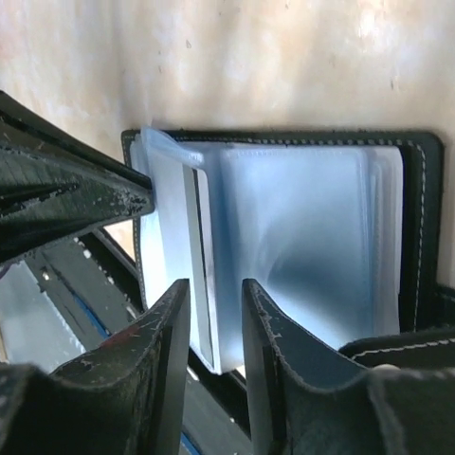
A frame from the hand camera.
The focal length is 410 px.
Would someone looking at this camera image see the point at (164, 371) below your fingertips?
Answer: yes
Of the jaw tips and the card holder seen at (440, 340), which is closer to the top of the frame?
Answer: the jaw tips
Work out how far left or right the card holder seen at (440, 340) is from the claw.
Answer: 5.3 centimetres to the right
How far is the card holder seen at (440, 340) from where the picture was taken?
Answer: 9.4 centimetres
